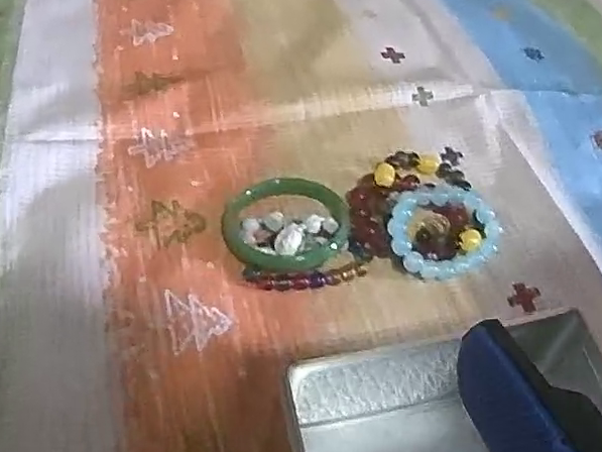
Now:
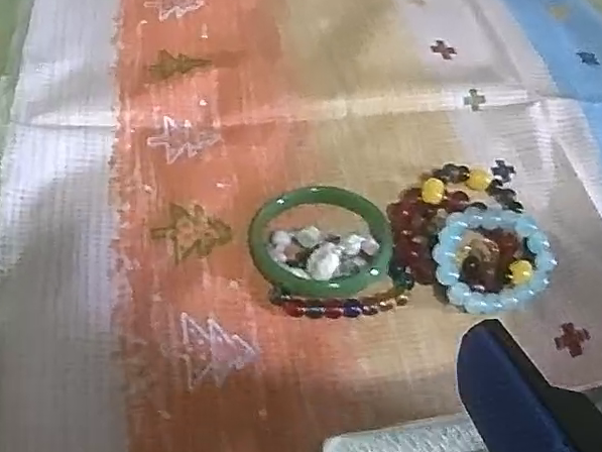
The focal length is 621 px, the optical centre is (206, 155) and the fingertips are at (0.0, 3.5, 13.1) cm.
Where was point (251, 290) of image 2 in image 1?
[226, 269]
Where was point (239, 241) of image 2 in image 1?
[213, 229]
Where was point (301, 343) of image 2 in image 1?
[273, 312]
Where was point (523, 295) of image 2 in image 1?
[474, 260]
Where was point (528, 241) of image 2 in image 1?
[476, 213]
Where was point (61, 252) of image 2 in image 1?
[55, 247]
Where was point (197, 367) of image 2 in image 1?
[180, 336]
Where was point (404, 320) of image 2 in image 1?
[366, 288]
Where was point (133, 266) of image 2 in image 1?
[121, 255]
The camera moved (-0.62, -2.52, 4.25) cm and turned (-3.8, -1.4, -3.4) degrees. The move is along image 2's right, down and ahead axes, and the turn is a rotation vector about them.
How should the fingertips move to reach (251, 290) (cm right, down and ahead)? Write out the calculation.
In image 1: (226, 269)
Lens distortion: small
Without the rotation = (226, 269) rotated by (3.8, 1.4, 3.4) degrees = (235, 228)
Shift in y = 228 - 290 = -62 px
Pixels from centre = 228 - 155 = 73 px
Depth = (focal length * move down - pixels from centre * move ahead) / shift = (621 * (-2.52) - 73 * 4.25) / (-62) = (-1564.92 - 310.25) / (-62) = -1875.17 / (-62) = 30.2 cm
Right of the camera = (x - centre x) * depth / focal length = (251 - 206) * 30.2 / 621 = 2.2 cm
Down from the camera = (y - centre y) * depth / focal length = (290 - 155) * 30.2 / 621 = 6.6 cm
From the fingertips = (right, down, depth) - fingertips = (2.2, 6.6, 30.2) - (0.0, 3.5, 13.1) = (2.2, 3.1, 17.1) cm
If I closed now, would that point be between the fingertips? no
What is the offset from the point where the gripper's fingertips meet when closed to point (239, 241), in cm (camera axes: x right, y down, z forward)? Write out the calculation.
In image 1: (213, 229)
Lens distortion: small
Without the rotation = (213, 229) rotated by (3.8, 1.4, 3.4) degrees = (225, 188)
Shift in y = 188 - 241 = -53 px
Pixels from centre = 188 - 155 = 33 px
Depth = (focal length * move down - pixels from centre * move ahead) / shift = (621 * (-2.52) - 33 * 4.25) / (-53) = (-1564.92 - 140.25) / (-53) = -1705.17 / (-53) = 32.2 cm
Right of the camera = (x - centre x) * depth / focal length = (239 - 206) * 32.2 / 621 = 1.7 cm
Down from the camera = (y - centre y) * depth / focal length = (241 - 155) * 32.2 / 621 = 4.5 cm
From the fingertips = (right, down, depth) - fingertips = (1.7, 4.5, 32.2) - (0.0, 3.5, 13.1) = (1.7, 1.0, 19.1) cm
If I closed now, would that point be between the fingertips? no
